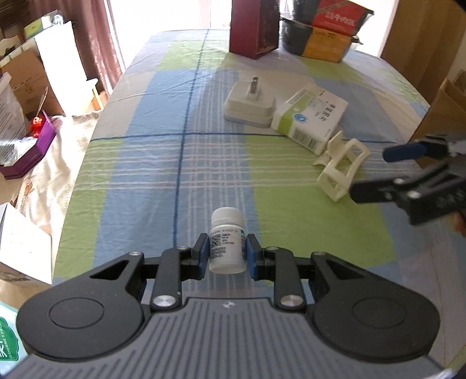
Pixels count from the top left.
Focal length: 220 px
(1) gripper aperture needed for the white charger block located at (248, 104)? (in millimetres) No need to be exact. Tell me briefly.
Solution: Something like 58 mm.
